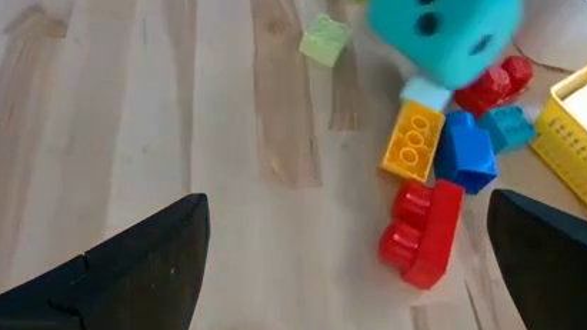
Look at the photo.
Prompt: The pale green brick seen at <326, 36> vs. the teal die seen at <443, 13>: which is farther from the gripper fingertips?
Response: pale green brick

Prompt: Going sideways, which direction moves the gripper away from the blue brick seen at <466, 160>: right or left?
Response: left

Prompt: Would 0.49 meters of travel straight ahead put the fingertips short of the blue brick seen at <466, 160>? (Y/N)
Response: N

Prompt: On the screen, to get to the pale green brick seen at <326, 36>, which vertical direction does the blue brick seen at <466, 160> need to take?
Response: up

